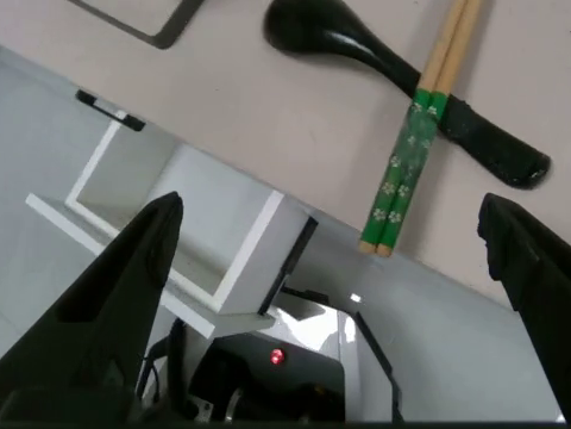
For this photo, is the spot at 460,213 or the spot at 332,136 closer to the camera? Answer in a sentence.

The spot at 460,213 is nearer.

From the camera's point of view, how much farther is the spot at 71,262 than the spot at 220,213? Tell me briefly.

Estimated 56.8 cm.

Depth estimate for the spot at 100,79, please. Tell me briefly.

Close to 26.5 cm.

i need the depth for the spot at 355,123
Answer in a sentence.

It's about 20.1 cm away.

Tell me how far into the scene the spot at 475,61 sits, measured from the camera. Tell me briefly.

Depth: 18.9 cm.

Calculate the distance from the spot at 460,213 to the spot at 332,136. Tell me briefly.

About 7.5 cm, straight-line.

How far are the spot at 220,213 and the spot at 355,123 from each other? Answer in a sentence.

That's roughly 51.2 cm.

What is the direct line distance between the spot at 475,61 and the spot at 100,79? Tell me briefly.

Roughly 23.3 cm.

